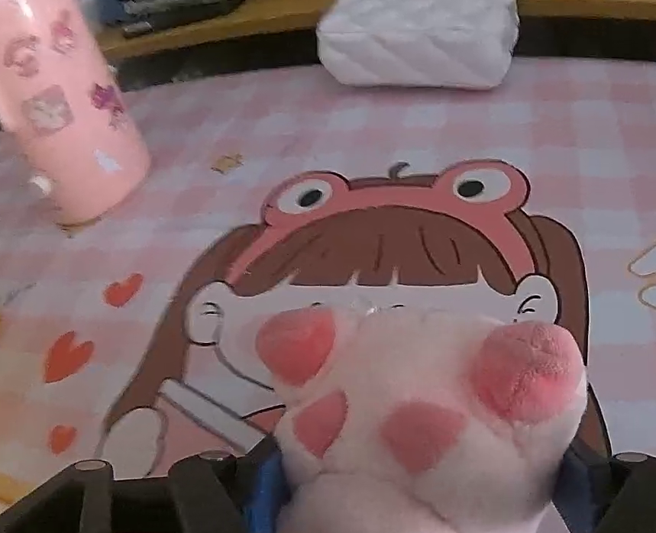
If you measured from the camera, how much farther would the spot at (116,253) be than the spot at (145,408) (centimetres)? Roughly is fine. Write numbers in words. Nine centimetres
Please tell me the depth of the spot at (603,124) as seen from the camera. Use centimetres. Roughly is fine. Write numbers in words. Thirty centimetres
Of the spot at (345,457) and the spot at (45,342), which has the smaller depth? The spot at (345,457)
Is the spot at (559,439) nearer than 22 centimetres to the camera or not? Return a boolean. True
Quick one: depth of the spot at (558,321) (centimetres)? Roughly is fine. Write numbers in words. Twenty-one centimetres
